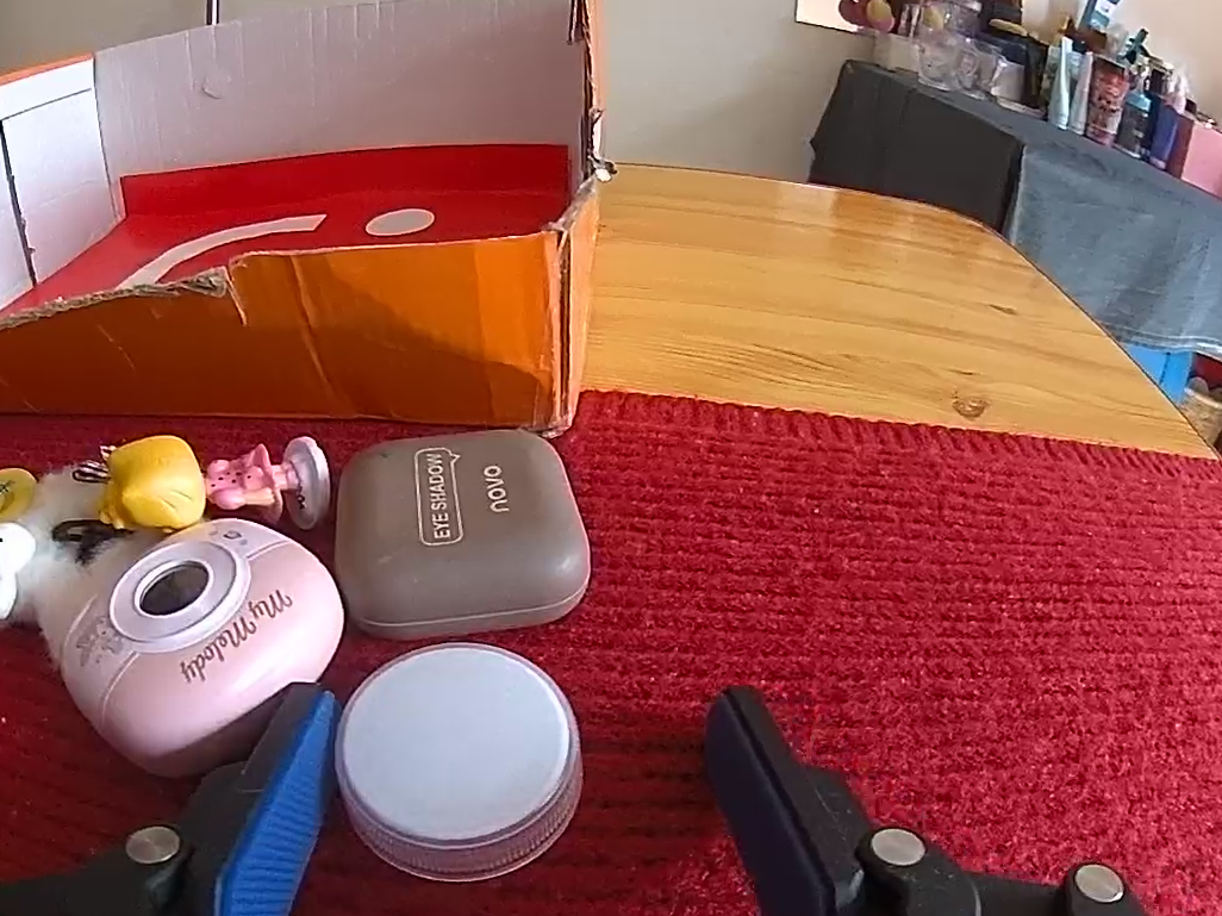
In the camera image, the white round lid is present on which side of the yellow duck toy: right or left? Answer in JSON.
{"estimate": "right"}
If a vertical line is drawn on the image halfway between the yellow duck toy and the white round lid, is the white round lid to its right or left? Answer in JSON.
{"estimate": "right"}
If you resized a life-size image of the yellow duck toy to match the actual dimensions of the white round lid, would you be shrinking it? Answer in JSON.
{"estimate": "no"}
